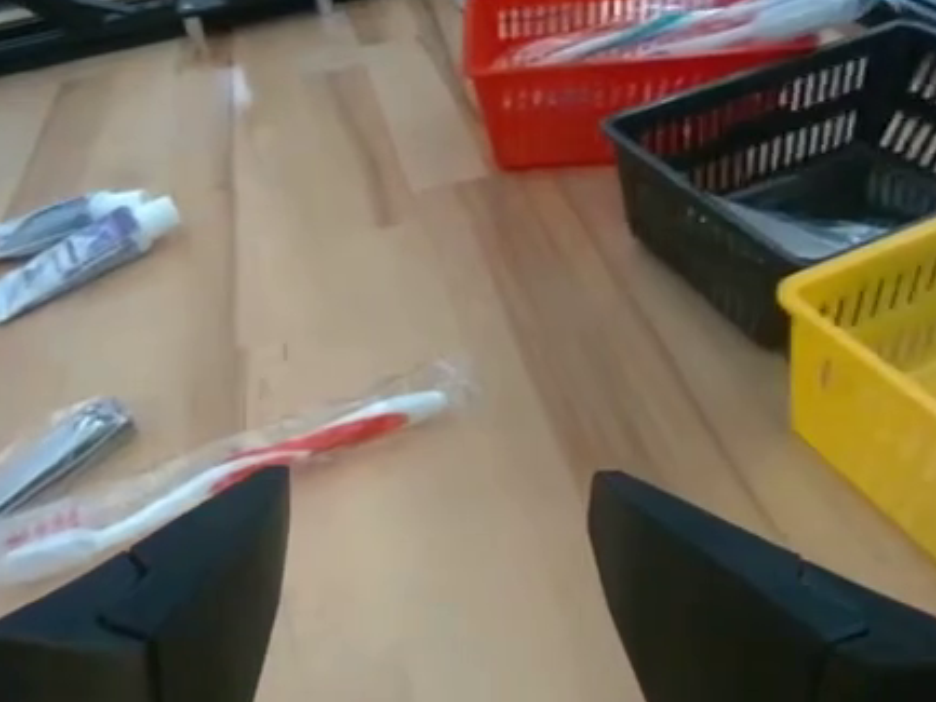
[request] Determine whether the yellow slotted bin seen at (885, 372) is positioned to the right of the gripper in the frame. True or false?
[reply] True
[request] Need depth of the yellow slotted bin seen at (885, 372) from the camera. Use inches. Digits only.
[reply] 6.7
